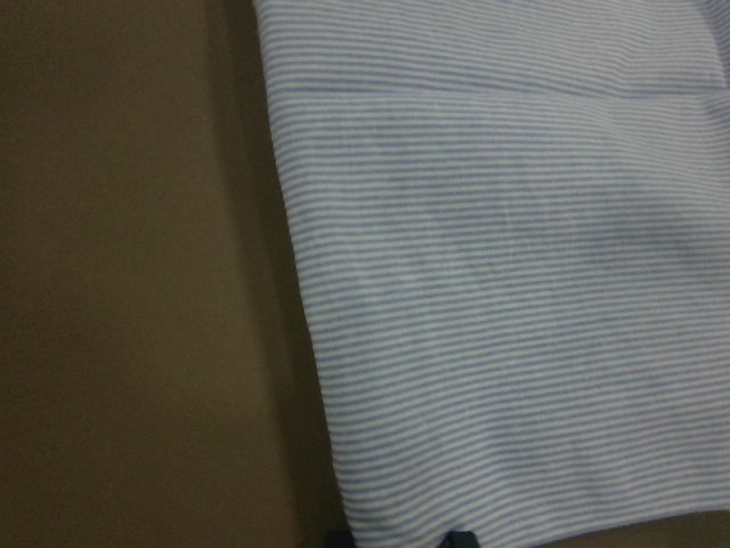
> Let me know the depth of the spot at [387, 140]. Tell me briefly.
It's roughly 168 millimeters from the lens.
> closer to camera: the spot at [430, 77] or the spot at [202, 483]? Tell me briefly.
the spot at [202, 483]
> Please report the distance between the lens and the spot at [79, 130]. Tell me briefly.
It's 152 millimeters away.
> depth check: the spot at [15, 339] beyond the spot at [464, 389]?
No.
